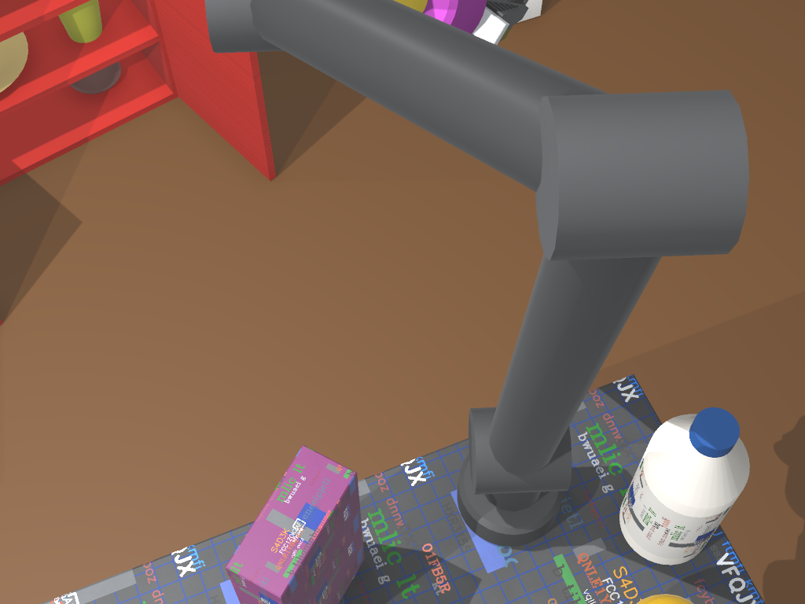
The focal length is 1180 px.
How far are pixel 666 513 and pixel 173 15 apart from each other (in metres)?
1.415

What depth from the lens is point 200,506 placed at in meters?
1.796

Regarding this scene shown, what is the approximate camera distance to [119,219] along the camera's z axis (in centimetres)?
206.1

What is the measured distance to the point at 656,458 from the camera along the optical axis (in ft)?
2.636

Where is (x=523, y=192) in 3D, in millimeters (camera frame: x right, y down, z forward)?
(214, -194, 2091)

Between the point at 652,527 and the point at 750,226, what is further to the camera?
the point at 750,226

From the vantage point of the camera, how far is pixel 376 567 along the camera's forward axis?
2.942ft

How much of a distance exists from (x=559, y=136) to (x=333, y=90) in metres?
1.840

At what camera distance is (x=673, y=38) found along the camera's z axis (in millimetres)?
2273

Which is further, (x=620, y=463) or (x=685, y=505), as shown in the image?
(x=620, y=463)

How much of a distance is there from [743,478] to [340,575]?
28.8 centimetres

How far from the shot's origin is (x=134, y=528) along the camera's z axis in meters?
1.780

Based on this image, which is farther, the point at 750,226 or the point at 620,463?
the point at 750,226

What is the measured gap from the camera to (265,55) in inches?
88.64

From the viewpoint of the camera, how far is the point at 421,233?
2047mm

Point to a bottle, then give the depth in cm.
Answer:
(685, 486), 78.8 cm

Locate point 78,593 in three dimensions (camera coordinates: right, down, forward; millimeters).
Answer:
(-244, 219, 887)

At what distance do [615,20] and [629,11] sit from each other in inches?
1.43
